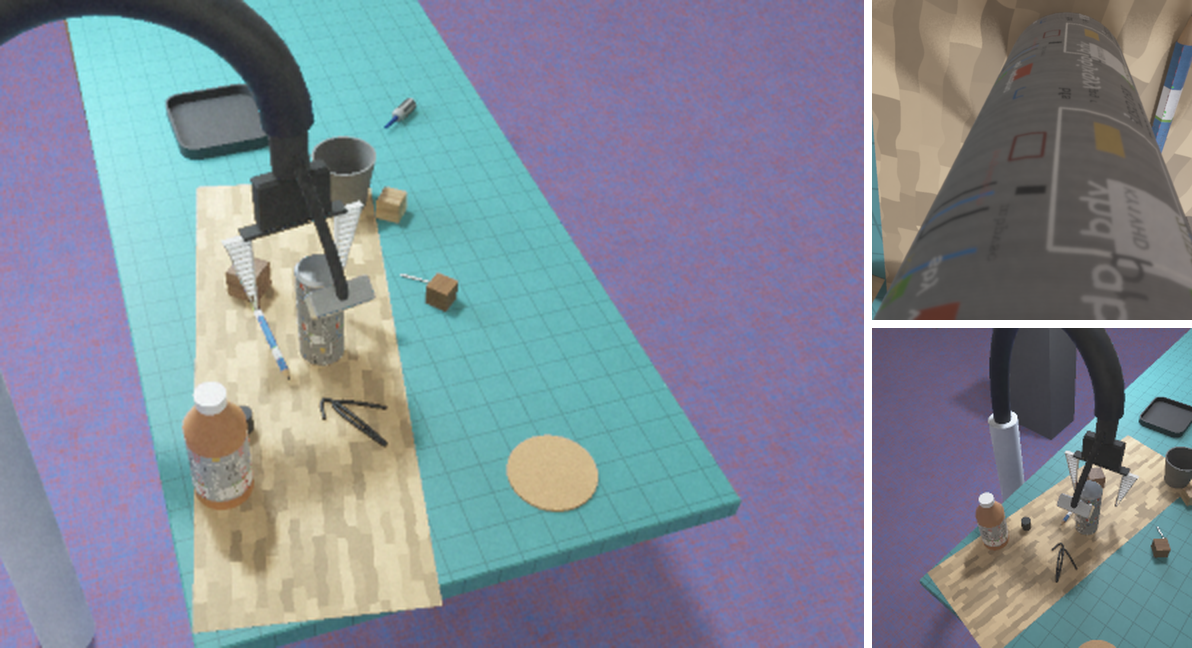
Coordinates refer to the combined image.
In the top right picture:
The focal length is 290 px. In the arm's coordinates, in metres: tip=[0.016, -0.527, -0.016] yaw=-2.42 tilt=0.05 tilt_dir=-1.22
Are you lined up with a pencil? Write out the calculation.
Pencil: pixel (1176, 80)
Going straight down, the gripper lands at: (1077, 159)
Gap right in the picture ≈ 0.044 m
Gap up in the picture ≈ 0.053 m
Picture right, in the arm's axes = (cos(yaw), sin(yaw)) = (cos(-2.42), sin(-2.42)) = (-0.751, -0.661)
Picture up, in the arm's axes = (-sin(yaw), cos(yaw)) = (0.661, -0.751)
Move = gap right × picture right + gap up × picture up = 0.044 × (-0.751, -0.661) + 0.053 × (0.661, -0.751) = (0.002, -0.069) m
New position = tip + move = (0.016, -0.527) + (0.002, -0.069) = (0.018, -0.596) m
Length of the move = √(0.002² + (-0.069)²) = 0.069 m
Lined up (within 0.02 m)? 0.069 ≥ 0.02, so no
